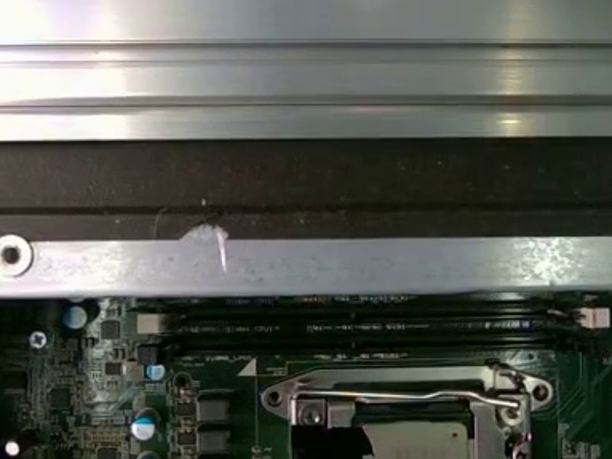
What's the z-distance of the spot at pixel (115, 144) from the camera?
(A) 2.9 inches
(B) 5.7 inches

(A) 2.9 inches

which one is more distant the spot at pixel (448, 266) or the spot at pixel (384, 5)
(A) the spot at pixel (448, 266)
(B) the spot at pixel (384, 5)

(B) the spot at pixel (384, 5)

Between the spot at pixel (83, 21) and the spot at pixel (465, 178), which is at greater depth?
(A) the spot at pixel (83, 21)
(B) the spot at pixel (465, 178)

(A) the spot at pixel (83, 21)

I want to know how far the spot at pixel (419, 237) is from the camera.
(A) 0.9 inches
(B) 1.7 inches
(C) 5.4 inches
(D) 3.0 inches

(D) 3.0 inches

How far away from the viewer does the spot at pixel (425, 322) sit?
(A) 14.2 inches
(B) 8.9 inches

(B) 8.9 inches

